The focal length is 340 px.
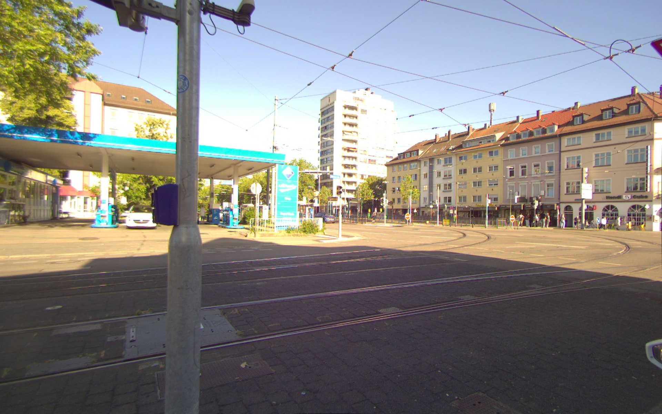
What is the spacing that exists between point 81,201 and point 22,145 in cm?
2957

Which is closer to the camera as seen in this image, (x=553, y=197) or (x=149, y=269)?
(x=149, y=269)

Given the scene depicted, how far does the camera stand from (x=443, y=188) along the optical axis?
247 ft

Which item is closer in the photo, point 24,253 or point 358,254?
point 358,254

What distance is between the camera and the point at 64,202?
46.0m

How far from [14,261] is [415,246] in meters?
12.3

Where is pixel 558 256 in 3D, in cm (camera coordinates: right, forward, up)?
(712, 1076, -143)

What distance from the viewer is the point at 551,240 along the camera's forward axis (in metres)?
16.6

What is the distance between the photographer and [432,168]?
256 ft

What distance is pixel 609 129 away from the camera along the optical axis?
4897 cm

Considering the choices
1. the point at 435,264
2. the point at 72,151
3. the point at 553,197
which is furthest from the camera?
the point at 553,197

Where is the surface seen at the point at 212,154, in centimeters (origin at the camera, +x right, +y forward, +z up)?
(-775, 2174, 339)

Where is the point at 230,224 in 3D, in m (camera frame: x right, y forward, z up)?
(-7.57, 24.99, -1.03)

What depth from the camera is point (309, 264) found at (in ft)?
27.6

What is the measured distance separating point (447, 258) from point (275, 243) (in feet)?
25.3

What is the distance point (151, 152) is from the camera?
857 inches

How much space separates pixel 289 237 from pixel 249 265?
8.91 meters

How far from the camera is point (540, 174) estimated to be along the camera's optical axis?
5726cm

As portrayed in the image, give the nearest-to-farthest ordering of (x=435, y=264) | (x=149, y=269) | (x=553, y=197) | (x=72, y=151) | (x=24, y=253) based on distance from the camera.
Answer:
(x=149, y=269) → (x=435, y=264) → (x=24, y=253) → (x=72, y=151) → (x=553, y=197)

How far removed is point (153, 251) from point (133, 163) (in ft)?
62.9

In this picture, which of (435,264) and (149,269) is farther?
(435,264)

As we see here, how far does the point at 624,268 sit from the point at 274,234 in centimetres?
1420

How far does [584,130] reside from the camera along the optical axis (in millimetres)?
51754
